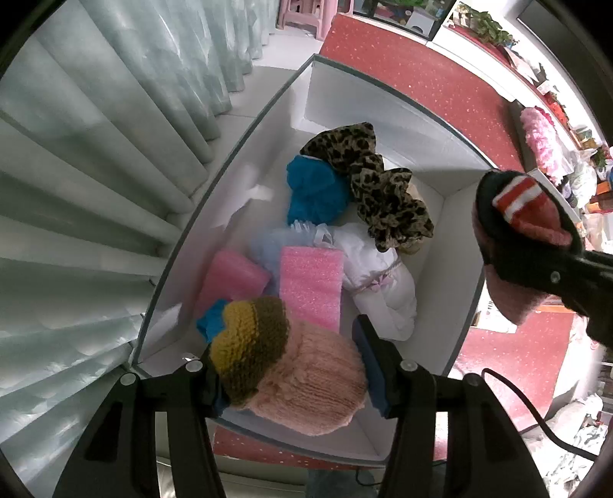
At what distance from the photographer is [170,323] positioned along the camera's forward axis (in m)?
0.137

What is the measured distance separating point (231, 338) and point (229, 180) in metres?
0.092

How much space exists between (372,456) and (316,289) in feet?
0.443

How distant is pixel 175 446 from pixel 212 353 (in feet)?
0.127

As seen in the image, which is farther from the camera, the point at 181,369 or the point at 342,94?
the point at 342,94

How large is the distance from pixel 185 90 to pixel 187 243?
611mm

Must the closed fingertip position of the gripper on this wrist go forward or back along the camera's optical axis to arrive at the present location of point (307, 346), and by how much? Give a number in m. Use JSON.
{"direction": "back", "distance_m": 0.047}

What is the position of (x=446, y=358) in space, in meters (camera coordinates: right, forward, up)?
(0.100, 0.130, -0.066)

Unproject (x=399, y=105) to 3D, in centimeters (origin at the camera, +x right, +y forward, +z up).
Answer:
(8.5, 15.6, 13.4)

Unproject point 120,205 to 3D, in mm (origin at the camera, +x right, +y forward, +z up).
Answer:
(-353, 355, 111)

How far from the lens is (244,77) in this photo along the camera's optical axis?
77.8 centimetres

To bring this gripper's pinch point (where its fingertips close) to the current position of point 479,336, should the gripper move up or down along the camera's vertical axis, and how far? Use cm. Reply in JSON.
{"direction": "down", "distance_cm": 5.8}

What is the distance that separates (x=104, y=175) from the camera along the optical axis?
0.307 metres

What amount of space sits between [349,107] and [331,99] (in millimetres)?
19

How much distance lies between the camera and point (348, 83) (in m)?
0.157

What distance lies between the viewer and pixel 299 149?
220 millimetres

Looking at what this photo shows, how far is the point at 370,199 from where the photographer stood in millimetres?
146

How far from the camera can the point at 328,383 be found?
0.254 ft

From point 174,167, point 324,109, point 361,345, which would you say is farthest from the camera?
point 174,167

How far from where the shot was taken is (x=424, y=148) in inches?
7.40

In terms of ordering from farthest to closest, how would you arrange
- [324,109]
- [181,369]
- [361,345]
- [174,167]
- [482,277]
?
1. [174,167]
2. [324,109]
3. [482,277]
4. [361,345]
5. [181,369]

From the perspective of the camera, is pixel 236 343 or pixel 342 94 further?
pixel 342 94

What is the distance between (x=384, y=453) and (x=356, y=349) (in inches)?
4.61

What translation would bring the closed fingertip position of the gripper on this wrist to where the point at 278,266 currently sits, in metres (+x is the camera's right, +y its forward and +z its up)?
(-0.016, 0.042, 0.032)

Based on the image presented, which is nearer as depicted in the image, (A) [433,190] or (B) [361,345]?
(B) [361,345]

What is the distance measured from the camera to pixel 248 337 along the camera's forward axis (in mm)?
76

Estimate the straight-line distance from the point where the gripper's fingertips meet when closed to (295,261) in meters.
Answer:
0.040
